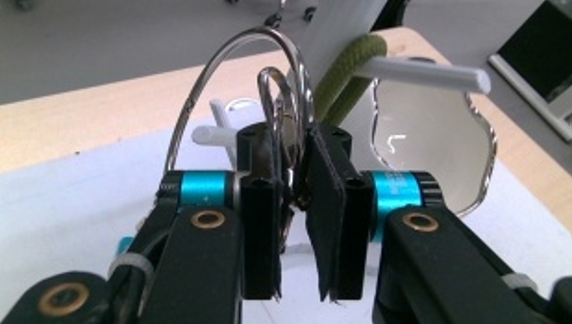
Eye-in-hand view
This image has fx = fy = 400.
Depth estimate for pixel (80, 87), please. (Unit: cm) Digits only.
112.0
dist pixel (121, 117) to pixel (559, 232)? (Unit: cm) Digits only.
44.2
Which sits further from the lens, pixel (554, 173) or pixel (121, 117)?
pixel (554, 173)
Guess how far pixel (559, 232) is from the lens. (Unit: cm) Digits only.
42.8
i need the depth for pixel (387, 239)
(Unit: cm) Digits only.
7.4
Is pixel (78, 26) nearer than 80 cm to the camera or not? Write 1 for yes and 0 for no.
0
Pixel (134, 213) is how far from the camera? (Unit: cm) Digits only.
28.5
